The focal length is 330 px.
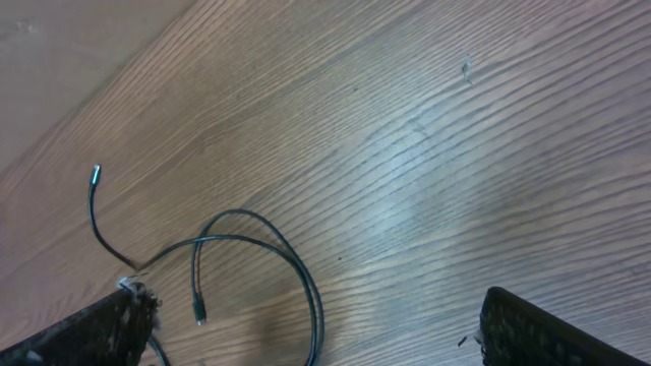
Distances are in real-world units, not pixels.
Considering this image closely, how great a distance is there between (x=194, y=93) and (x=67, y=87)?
0.20 meters

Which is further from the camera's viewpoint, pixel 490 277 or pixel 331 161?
pixel 331 161

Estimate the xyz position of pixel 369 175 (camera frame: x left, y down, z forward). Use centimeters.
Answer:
(-4.8, -0.6, 33.8)

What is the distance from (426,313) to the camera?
0.32m

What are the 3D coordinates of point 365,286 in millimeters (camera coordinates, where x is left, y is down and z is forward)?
(-45, 109, 343)

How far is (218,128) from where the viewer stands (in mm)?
407

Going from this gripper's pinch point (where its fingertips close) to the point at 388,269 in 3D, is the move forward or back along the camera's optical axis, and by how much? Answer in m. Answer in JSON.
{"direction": "forward", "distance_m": 0.239}

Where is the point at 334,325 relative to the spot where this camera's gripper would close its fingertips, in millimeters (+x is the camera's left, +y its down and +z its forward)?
(-13, 122, 262)

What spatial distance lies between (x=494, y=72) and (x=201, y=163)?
33.9 centimetres

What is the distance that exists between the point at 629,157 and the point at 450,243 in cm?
15.5

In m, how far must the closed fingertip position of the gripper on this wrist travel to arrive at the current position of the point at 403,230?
0.25

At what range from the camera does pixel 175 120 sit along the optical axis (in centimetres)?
43.2

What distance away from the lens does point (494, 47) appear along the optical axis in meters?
0.29

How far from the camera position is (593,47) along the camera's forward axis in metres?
0.27

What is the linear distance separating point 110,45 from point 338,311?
439mm

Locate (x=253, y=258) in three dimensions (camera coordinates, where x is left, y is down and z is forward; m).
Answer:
(0.082, 0.092, 0.393)

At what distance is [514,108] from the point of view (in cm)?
28.8

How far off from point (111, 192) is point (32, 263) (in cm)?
23.8

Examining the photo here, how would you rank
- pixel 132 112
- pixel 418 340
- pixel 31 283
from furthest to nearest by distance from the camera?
pixel 31 283
pixel 132 112
pixel 418 340

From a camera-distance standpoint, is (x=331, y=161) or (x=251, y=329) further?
(x=251, y=329)

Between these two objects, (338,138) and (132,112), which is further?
(132,112)

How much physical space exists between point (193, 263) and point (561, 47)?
0.46 m

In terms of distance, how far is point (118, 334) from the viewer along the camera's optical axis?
0.250 feet

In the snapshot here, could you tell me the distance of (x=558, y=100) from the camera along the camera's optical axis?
0.905 feet

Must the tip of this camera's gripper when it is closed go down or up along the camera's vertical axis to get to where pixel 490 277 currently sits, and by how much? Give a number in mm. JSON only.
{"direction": "down", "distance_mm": 52}

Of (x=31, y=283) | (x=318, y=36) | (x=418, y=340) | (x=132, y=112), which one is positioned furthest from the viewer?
(x=31, y=283)

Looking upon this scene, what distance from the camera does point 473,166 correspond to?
0.990ft
